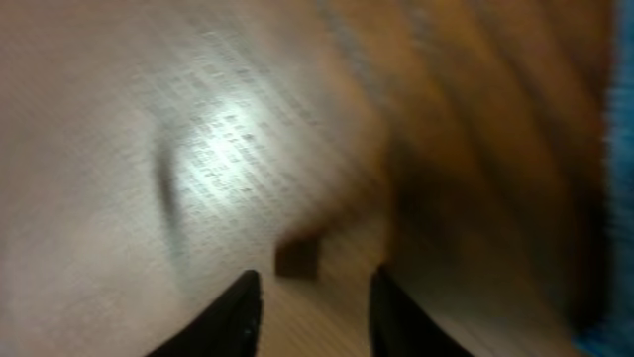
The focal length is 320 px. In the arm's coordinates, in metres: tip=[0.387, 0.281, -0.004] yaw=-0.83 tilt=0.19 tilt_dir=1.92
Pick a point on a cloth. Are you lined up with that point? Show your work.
Cloth: at (625, 188)
Going straight down, the gripper lands at: (317, 279)
Gap right in the image ≈ 0.070 m
Gap up in the image ≈ 0.039 m
Image right, in the arm's axes = (cos(yaw), sin(yaw)) = (cos(-0.83), sin(-0.83)) = (0.675, -0.738)
Image up, in the arm's axes = (-sin(yaw), cos(yaw)) = (0.738, 0.675)
Move = gap right × image right + gap up × image up = 0.070 × (0.675, -0.738) + 0.039 × (0.738, 0.675) = (0.076, -0.025) m
Target = tip + move = (0.387, 0.281) + (0.076, -0.025) = (0.463, 0.256) m
Length of the move = √(0.076² + (-0.025)²) = 0.080 m
Lined up (within 0.02 m)? 0.080 ≥ 0.02, so no
